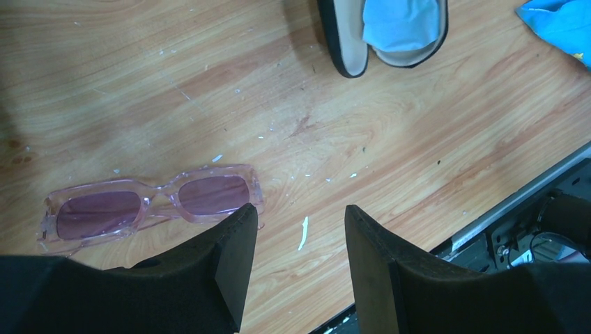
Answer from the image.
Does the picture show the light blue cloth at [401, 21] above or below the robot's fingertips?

The light blue cloth at [401, 21] appears above the robot's fingertips in the picture.

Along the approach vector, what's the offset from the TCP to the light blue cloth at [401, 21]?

I'd say 16.7 cm.

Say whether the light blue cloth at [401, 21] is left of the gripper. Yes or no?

No

